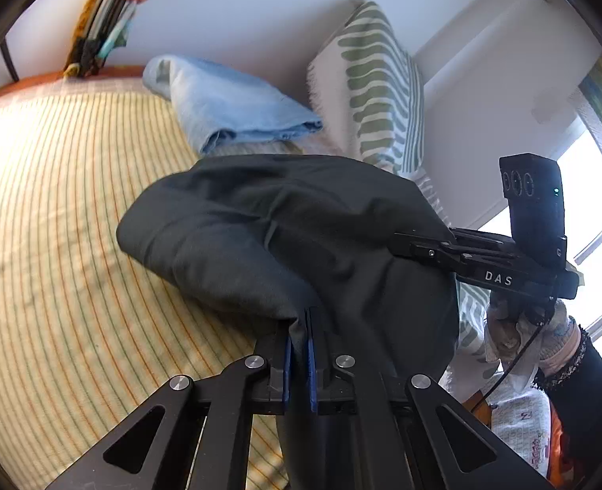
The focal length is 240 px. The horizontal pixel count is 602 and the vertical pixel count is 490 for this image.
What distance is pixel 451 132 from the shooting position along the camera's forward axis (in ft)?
3.660

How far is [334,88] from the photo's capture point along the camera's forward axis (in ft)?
1.751

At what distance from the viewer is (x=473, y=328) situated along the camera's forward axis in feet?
1.464

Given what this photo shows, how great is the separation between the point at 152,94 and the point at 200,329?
0.340 m

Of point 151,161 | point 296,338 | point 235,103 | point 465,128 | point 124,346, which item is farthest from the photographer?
point 465,128

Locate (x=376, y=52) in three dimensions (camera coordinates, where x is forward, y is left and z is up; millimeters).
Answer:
(465, -195, 499)

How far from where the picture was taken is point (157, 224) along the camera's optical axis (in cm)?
13.0

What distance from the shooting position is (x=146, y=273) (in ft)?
0.507

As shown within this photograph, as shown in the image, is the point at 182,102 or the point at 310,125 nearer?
the point at 182,102

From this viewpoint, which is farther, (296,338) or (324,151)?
(324,151)

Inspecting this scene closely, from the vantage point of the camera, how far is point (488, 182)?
1081mm

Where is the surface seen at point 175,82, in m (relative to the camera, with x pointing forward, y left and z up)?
(0.228, 0.158, 0.205)

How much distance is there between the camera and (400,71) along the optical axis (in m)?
0.571

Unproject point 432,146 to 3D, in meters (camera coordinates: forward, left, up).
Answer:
(1.215, -0.784, 0.587)

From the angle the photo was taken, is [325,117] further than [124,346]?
Yes

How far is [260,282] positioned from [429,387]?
0.276ft

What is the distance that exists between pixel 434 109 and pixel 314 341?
5.083ft

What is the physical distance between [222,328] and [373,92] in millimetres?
609

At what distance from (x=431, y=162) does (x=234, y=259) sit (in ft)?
4.874

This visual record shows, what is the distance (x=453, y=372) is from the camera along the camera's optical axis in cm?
47.7

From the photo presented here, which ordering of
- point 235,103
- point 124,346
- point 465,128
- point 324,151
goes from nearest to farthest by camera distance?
point 124,346 → point 235,103 → point 324,151 → point 465,128

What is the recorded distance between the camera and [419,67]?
801mm

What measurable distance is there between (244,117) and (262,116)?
0.143ft
